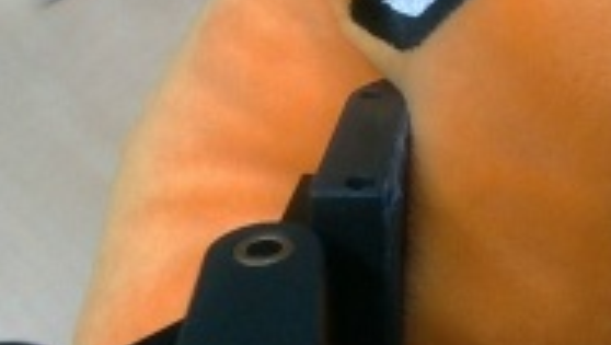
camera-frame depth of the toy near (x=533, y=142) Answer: around 7.9 cm
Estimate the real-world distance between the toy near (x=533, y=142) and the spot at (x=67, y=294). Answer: around 17.9 cm
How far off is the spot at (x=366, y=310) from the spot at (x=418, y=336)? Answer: around 1.0 cm
